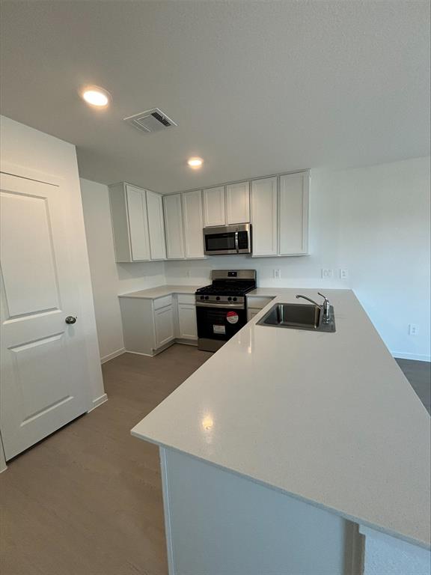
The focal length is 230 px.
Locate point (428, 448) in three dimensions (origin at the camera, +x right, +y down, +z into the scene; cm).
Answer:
(59, 45, 64)

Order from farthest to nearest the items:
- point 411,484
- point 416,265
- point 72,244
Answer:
point 416,265 → point 72,244 → point 411,484

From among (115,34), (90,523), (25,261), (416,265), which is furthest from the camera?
(416,265)

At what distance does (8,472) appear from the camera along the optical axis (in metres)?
1.63

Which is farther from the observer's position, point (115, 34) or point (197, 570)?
point (115, 34)

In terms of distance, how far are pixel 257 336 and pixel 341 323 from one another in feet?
2.21

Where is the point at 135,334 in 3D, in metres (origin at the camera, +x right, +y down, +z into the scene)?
(-1.21, 0.71, 3.50)

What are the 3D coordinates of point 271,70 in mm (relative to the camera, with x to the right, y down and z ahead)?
(315, -1211, 1282)

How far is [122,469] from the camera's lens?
161cm

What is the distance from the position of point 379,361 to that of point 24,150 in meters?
2.70

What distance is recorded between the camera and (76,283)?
2100 millimetres

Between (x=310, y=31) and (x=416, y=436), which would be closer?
(x=416, y=436)

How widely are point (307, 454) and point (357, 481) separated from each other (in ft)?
0.40

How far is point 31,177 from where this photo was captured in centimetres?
174

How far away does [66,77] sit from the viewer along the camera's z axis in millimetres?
1290

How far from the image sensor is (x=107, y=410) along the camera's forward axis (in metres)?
2.26

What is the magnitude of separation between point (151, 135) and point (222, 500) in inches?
92.4

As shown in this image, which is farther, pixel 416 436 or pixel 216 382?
pixel 216 382

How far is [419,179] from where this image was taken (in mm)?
2730

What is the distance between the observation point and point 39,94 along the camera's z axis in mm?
1415

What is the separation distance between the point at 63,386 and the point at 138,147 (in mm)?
2253

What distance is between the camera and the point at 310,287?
3.32m

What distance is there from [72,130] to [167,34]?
1171mm
